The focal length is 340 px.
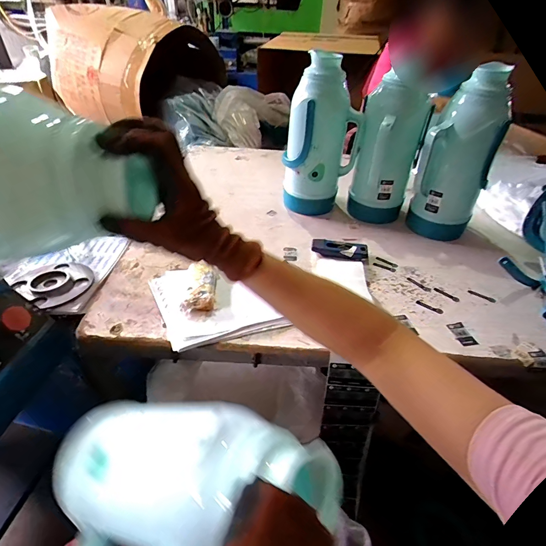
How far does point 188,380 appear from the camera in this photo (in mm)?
711

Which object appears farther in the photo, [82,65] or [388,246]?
[82,65]

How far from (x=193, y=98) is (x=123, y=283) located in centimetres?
130.2

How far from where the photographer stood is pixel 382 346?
340 millimetres

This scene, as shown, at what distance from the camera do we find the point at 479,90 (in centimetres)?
68.0

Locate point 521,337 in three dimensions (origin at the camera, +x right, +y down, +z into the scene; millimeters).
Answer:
(467, 121, 638)

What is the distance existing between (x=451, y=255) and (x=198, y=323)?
2.098ft

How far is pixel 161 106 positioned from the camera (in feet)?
5.103

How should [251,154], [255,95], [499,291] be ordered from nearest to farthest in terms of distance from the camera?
[499,291], [251,154], [255,95]

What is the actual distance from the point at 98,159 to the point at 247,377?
617 mm

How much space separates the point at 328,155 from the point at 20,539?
132.6 centimetres

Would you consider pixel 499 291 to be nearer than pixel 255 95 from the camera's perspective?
Yes

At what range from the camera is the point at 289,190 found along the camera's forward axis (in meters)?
1.000

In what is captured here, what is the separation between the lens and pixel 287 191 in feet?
3.303

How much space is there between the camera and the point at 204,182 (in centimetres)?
108.1

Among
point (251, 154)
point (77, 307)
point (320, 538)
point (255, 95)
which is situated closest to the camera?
point (320, 538)

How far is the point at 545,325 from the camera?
660mm

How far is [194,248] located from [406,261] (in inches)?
26.20

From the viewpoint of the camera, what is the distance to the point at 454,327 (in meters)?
0.661

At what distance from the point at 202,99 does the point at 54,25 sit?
0.709 meters

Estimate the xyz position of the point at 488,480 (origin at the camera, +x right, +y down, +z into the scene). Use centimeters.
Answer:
(14.9, 14.3, 23.5)

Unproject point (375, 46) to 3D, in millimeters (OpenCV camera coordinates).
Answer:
(593, -1308, 1968)

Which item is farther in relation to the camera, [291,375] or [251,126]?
[251,126]
